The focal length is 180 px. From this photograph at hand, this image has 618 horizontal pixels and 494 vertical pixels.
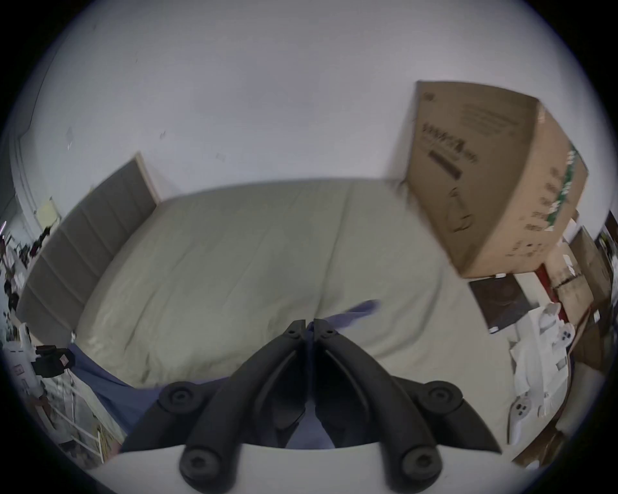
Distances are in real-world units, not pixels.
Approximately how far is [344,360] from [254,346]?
1.101 feet

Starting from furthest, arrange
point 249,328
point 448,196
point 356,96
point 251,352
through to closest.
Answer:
point 356,96, point 448,196, point 249,328, point 251,352

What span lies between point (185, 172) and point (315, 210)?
814 millimetres

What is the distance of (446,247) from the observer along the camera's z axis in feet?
1.56

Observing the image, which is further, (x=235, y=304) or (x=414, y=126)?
(x=414, y=126)

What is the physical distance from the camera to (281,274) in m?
0.46

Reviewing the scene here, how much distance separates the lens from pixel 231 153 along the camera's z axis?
2.550ft

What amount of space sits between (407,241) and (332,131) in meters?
0.56

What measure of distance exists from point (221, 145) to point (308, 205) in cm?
55.2

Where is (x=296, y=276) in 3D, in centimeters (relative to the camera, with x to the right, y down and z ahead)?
(-3.1, 7.3, 45.5)

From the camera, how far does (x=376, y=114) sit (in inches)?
24.15

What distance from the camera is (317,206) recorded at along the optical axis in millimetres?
663

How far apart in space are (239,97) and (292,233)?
0.65m

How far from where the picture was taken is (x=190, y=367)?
0.957 ft

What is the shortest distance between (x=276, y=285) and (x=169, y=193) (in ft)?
3.47

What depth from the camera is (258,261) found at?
498 mm

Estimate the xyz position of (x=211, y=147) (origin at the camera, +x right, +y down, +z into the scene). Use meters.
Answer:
(-0.493, -0.501, 0.751)

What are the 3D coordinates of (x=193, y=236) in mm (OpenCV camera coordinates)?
(-438, -42, 610)

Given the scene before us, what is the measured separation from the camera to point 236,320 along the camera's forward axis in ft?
1.24

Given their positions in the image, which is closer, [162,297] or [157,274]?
[162,297]

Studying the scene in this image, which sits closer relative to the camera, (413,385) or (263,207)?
(413,385)

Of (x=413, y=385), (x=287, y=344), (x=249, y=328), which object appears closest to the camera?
(x=413, y=385)

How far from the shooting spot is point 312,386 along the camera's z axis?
3.44 inches
